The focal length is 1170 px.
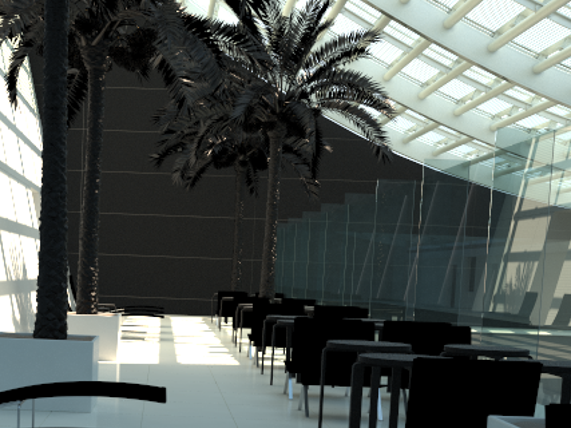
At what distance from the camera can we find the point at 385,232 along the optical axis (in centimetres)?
1635

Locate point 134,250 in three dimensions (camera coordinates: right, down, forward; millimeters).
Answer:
(-4559, 1082, 35379)

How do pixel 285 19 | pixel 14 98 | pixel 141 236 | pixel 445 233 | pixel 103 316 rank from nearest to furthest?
1. pixel 445 233
2. pixel 103 316
3. pixel 14 98
4. pixel 285 19
5. pixel 141 236

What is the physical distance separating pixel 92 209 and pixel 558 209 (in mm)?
7955

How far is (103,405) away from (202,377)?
3.60 meters

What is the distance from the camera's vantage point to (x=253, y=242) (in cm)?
3579

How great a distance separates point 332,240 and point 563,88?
549 centimetres

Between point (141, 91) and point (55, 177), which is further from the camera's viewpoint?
point (141, 91)

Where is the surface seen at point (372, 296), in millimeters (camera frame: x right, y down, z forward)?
(1182, 1137, 16277)

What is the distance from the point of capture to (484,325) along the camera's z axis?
1064 cm

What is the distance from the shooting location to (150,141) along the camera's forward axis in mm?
35579

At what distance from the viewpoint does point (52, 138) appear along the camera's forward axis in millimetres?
10885

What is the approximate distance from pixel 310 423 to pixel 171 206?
2556 centimetres

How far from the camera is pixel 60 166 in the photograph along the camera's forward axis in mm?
10896

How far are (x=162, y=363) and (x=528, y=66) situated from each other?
10.8m

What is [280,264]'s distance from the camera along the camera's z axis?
30425 millimetres

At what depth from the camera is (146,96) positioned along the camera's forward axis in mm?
35653

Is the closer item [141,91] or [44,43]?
[44,43]

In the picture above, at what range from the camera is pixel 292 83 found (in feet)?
80.6

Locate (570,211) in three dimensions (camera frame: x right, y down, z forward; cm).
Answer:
(234, 2, 1017)

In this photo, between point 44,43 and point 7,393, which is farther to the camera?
point 44,43

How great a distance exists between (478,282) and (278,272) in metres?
17.8

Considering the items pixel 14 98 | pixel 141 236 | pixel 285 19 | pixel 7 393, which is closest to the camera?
pixel 7 393
